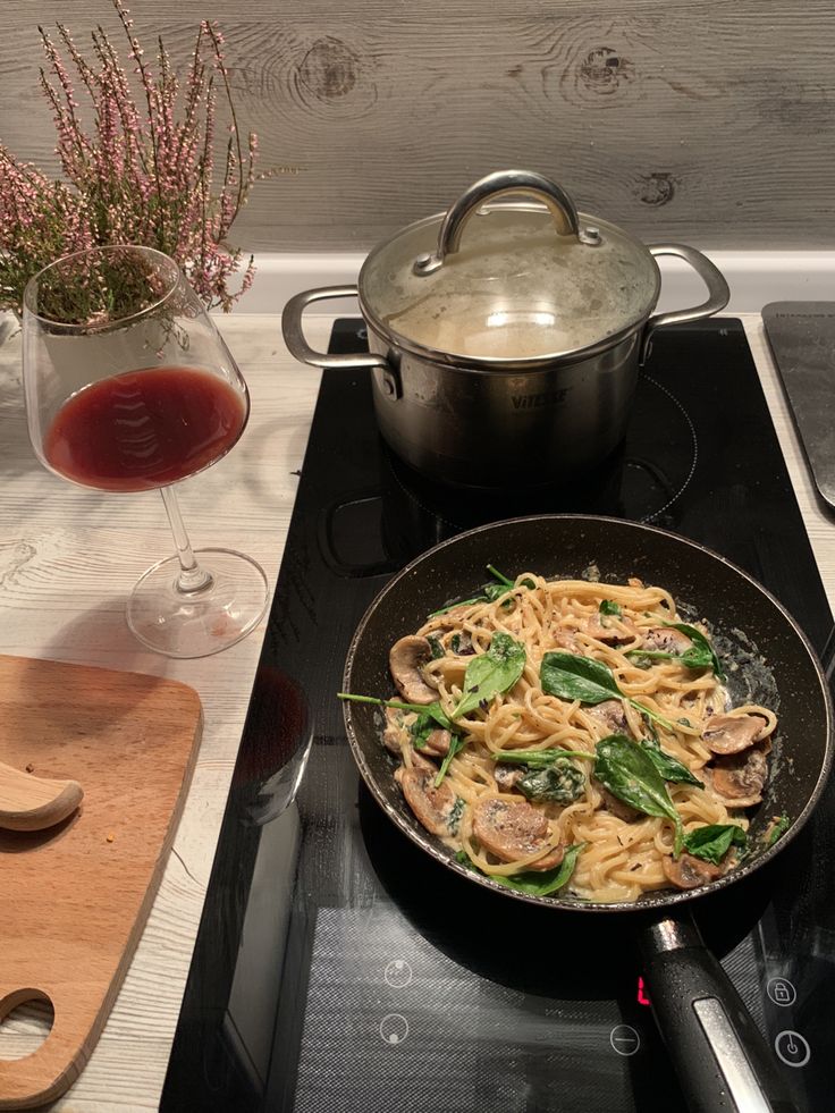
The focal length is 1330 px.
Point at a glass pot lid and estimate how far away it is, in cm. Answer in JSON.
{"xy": [509, 277], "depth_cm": 74.7}
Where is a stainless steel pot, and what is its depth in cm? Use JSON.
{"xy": [507, 334], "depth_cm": 72.4}
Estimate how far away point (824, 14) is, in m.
0.814
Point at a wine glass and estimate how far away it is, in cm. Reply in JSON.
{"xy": [142, 422], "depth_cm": 64.1}
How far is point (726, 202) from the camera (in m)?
0.914
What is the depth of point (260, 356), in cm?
93.0
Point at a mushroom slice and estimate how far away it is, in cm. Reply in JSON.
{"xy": [514, 831], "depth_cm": 62.4}
